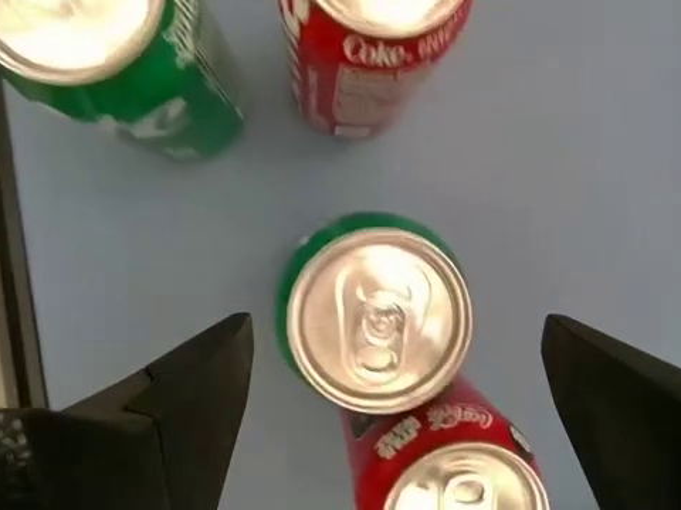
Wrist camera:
### How far from the camera would you say the point at 470,476 is?
13.7 cm

### farther from camera: the green can at 378,319 than the point at 227,193? (yes/no)
no

### Estimate the distance between the camera and the red can at 453,468.
13.7 cm

### Which one is deeper in the image, the point at 298,390 or the point at 169,88?
the point at 298,390

